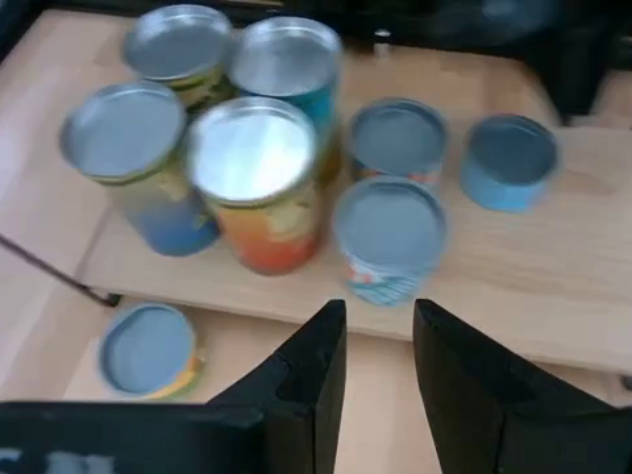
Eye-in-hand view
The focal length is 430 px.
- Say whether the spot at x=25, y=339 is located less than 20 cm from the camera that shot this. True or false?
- False.
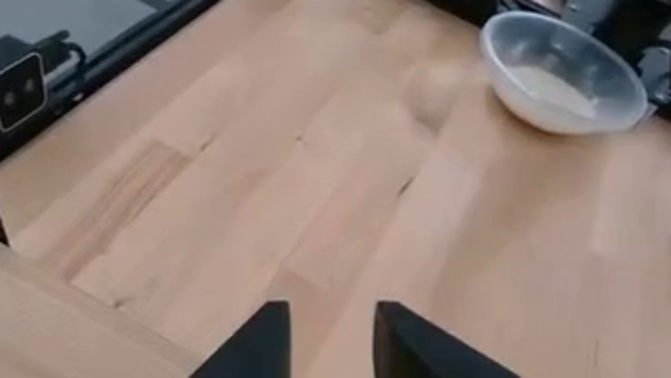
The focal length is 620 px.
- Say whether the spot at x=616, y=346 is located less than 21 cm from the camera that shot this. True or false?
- False.
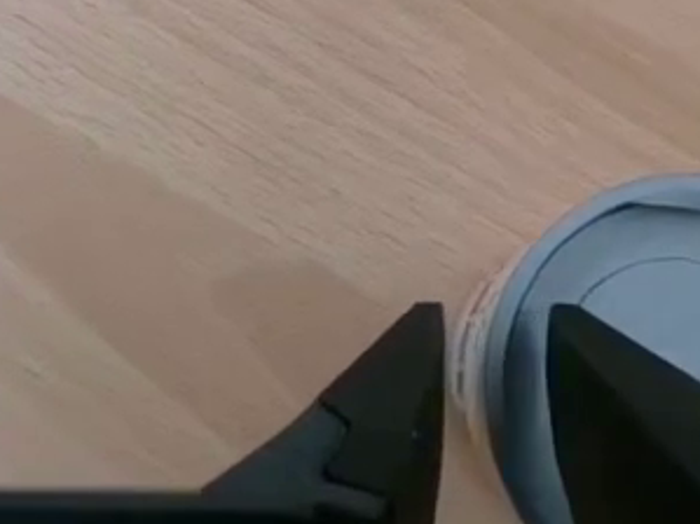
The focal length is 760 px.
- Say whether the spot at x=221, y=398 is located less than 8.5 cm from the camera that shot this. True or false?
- False.
